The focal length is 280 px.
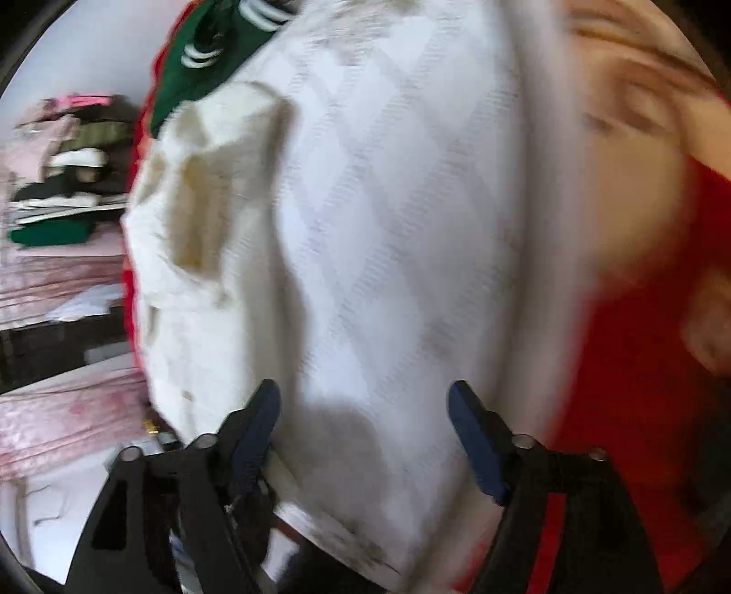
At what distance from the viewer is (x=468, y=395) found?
0.311 ft

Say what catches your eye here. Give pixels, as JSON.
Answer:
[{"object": "cover", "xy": [402, 238]}]

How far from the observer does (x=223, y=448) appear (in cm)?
6.9

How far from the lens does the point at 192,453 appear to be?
0.062 metres
